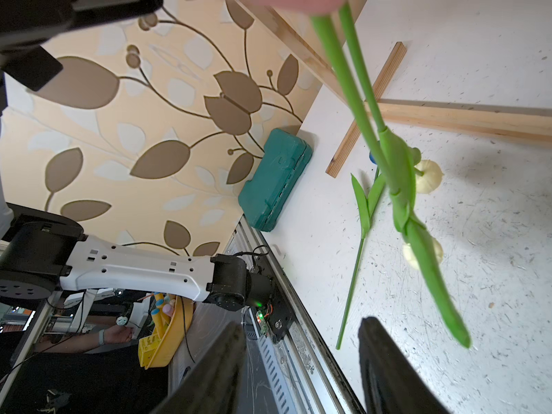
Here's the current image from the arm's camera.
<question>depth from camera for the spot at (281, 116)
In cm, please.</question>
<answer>69.1</answer>
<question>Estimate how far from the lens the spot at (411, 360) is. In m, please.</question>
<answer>0.264</answer>
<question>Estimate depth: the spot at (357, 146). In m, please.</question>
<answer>0.447</answer>
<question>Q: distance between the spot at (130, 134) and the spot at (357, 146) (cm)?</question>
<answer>53.3</answer>
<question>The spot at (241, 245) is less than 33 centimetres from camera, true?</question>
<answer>no</answer>
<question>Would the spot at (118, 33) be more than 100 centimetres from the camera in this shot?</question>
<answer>no</answer>
